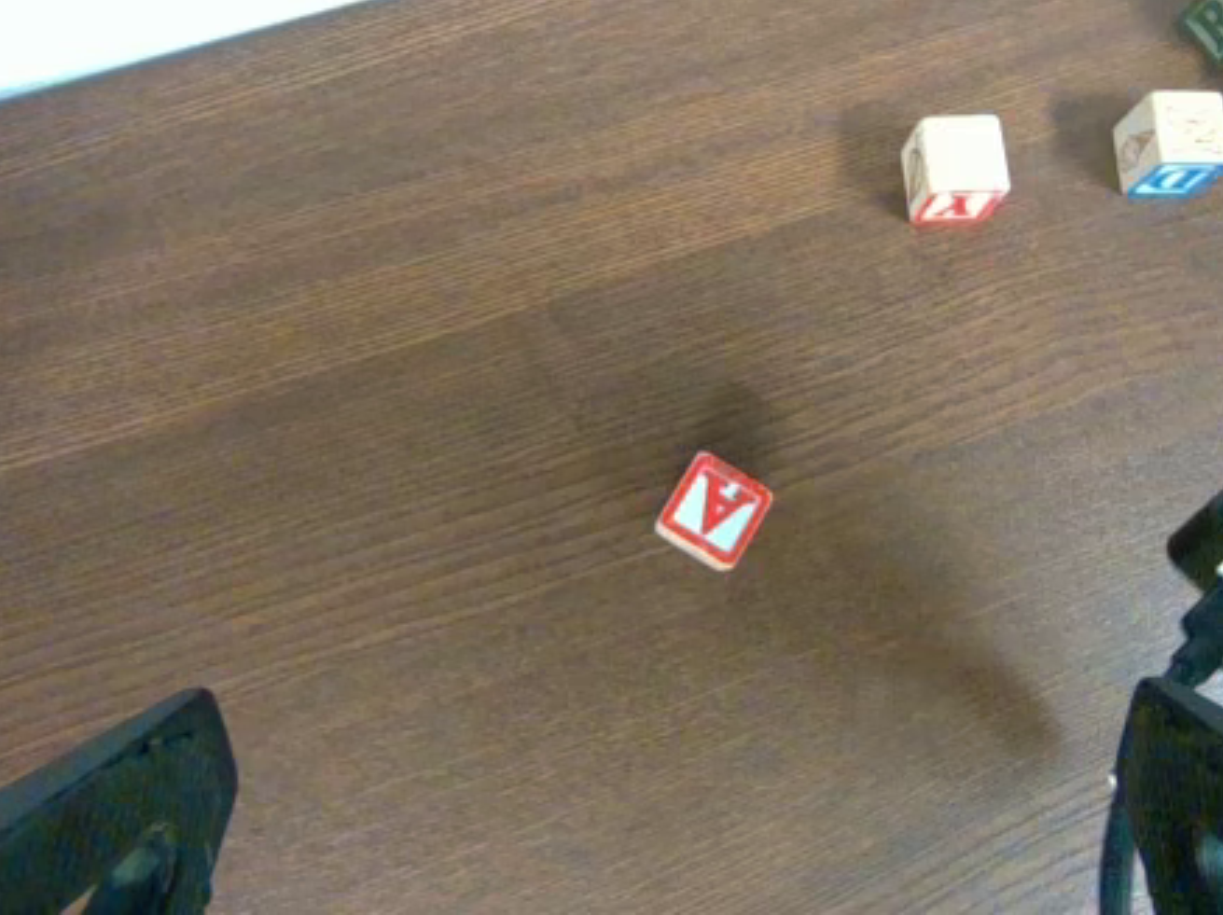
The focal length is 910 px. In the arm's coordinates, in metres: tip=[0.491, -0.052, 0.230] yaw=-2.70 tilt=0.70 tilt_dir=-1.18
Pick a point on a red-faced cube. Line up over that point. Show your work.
Red-faced cube: at (715, 513)
Going straight down, the gripper lands at: (651, 667)
Offset right in the picture ≈ 0.020 m
Offset up in the picture ≈ 0.051 m
Picture right, in the arm's axes = (cos(yaw), sin(yaw)) = (cos(-2.70), sin(-2.70)) = (-0.904, -0.427)
Picture up, in the arm's axes = (-sin(yaw), cos(yaw)) = (0.427, -0.904)
Move = offset right · picture right + offset up · picture up = 0.020 · (-0.904, -0.427) + 0.051 · (0.427, -0.904) = (0.004, -0.055) m
Goal = tip + move = (0.491, -0.052) + (0.004, -0.055) = (0.495, -0.107) m
Length of the move = √(0.004² + (-0.055)²) = 0.055 m
Lined up to begin with (within 0.02 m)? 0.055 ≥ 0.02, so no
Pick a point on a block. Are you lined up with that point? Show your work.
Block: at (955, 169)
Going straight down, the gripper lands at: (651, 667)
Offset right in the picture ≈ 0.111 m
Offset up in the picture ≈ 0.183 m
Picture right, in the arm's axes = (cos(yaw), sin(yaw)) = (cos(-2.70), sin(-2.70)) = (-0.904, -0.427)
Picture up, in the arm's axes = (-sin(yaw), cos(yaw)) = (0.427, -0.904)
Move = offset right · picture right + offset up · picture up = 0.111 · (-0.904, -0.427) + 0.183 · (0.427, -0.904) = (-0.022, -0.213) m
Goal = tip + move = (0.491, -0.052) + (-0.022, -0.213) = (0.469, -0.265) m
Length of the move = √((-0.022)² + (-0.213)²) = 0.214 m
Lined up (within 0.02 m)? 0.214 ≥ 0.02, so no
